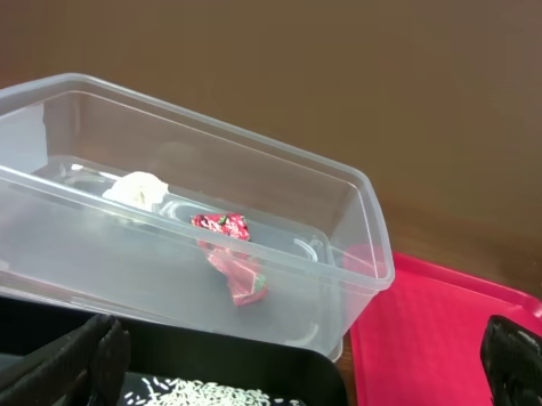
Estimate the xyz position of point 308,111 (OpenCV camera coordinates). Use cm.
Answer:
(6.0, -14.3, 57.6)

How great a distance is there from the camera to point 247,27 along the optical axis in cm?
52.3

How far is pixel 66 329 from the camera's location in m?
0.230

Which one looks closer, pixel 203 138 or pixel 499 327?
pixel 499 327

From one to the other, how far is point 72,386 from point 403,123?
578mm

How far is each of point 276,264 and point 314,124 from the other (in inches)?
15.63

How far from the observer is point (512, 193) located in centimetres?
61.9

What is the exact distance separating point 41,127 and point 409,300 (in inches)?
15.66

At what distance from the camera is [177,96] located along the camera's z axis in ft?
1.911

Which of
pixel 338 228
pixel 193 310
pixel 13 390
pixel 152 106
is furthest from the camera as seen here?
pixel 338 228

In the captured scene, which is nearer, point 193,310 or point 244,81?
point 193,310

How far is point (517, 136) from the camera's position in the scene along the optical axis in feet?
1.860

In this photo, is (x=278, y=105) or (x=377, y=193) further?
(x=377, y=193)

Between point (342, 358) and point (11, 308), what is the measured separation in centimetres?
23.5

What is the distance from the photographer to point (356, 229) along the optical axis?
33.8cm

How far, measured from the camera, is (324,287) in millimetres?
246

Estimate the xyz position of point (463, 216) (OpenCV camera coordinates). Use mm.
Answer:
(356, 24, 651)

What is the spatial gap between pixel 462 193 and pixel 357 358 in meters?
0.440

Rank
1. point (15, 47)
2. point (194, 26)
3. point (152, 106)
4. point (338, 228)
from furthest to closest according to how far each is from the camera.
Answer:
1. point (15, 47)
2. point (194, 26)
3. point (338, 228)
4. point (152, 106)

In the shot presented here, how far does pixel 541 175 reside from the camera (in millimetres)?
597

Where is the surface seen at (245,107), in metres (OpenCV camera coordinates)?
(-0.037, -0.148, 0.582)

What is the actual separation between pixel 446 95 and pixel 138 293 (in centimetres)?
50.8

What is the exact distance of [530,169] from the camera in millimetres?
594
